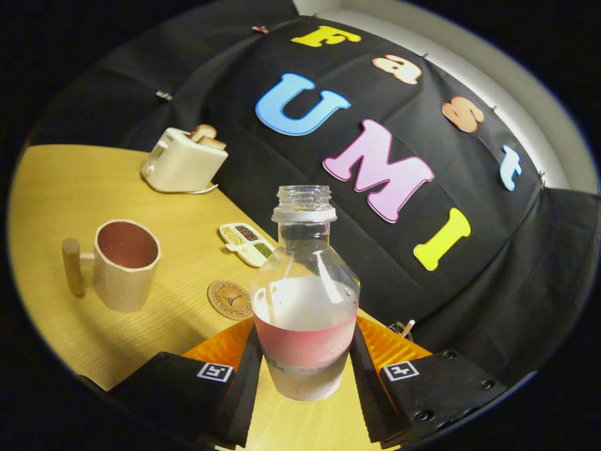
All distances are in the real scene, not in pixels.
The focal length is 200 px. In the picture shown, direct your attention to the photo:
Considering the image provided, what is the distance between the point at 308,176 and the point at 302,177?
0.077ft

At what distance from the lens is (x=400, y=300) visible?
689 millimetres

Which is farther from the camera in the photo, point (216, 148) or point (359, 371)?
point (216, 148)

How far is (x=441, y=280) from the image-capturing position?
65.3 centimetres

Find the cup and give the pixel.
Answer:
(124, 264)

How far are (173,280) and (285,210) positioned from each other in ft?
0.93

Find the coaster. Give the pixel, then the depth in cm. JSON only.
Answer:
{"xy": [229, 300], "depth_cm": 29.3}

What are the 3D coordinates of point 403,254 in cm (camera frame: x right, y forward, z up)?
(36.7, 66.1, -11.7)

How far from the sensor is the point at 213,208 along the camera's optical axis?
593 millimetres

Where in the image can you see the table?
[59, 188]

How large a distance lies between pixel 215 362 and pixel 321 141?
0.71 meters

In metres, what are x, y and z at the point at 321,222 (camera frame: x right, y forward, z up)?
(0.009, 0.091, 0.001)

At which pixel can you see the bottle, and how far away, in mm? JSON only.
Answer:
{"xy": [304, 294], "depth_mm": 87}

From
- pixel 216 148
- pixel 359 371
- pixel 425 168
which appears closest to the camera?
pixel 359 371

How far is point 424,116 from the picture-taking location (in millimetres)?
574

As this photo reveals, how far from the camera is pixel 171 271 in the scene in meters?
0.28

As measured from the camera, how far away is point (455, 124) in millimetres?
552

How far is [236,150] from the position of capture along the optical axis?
2.270ft

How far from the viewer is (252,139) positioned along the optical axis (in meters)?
0.68

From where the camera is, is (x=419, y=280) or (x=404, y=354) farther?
(x=419, y=280)

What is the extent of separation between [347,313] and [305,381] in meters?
0.06
